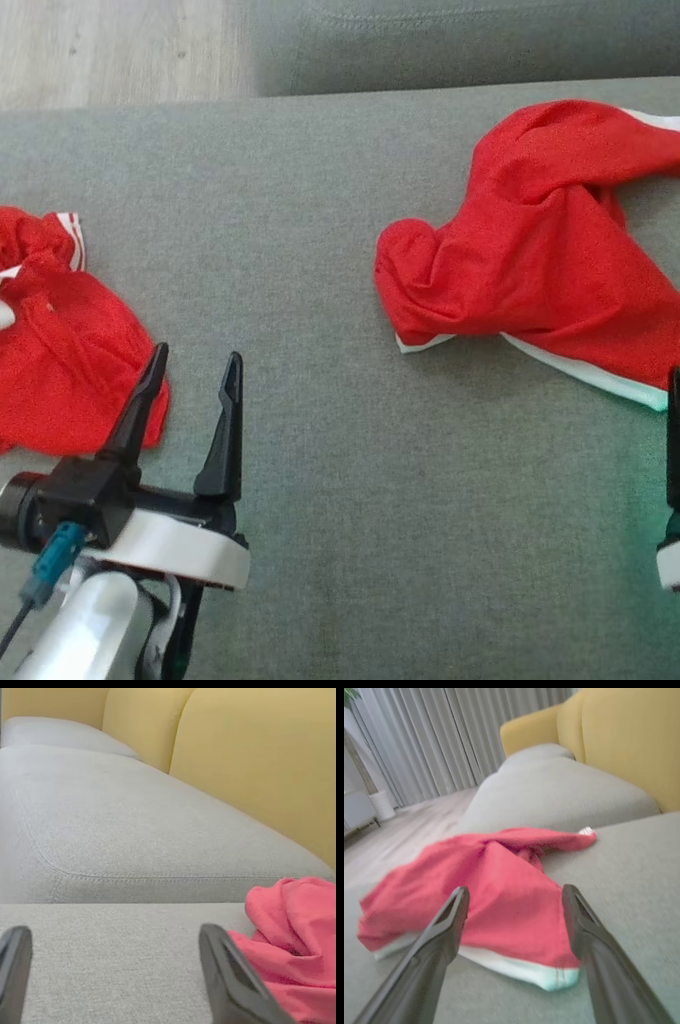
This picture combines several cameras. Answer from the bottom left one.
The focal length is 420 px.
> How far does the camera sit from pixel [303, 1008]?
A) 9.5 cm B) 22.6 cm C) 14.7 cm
B
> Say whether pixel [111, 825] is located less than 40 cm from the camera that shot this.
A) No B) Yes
A
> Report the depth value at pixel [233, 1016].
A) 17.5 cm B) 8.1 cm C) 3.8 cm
B
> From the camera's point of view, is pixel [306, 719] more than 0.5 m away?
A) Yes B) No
A
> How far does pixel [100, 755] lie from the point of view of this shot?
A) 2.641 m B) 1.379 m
B
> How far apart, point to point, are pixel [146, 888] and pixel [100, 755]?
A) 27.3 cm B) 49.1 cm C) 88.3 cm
C
